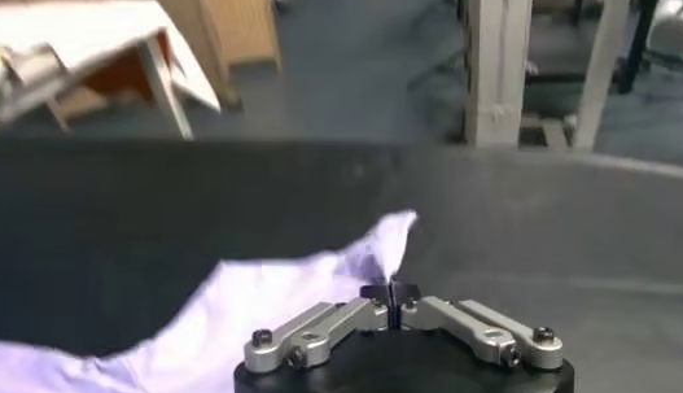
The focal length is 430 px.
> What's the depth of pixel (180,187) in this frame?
439 millimetres
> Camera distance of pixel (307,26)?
3682 millimetres
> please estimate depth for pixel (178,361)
269 millimetres
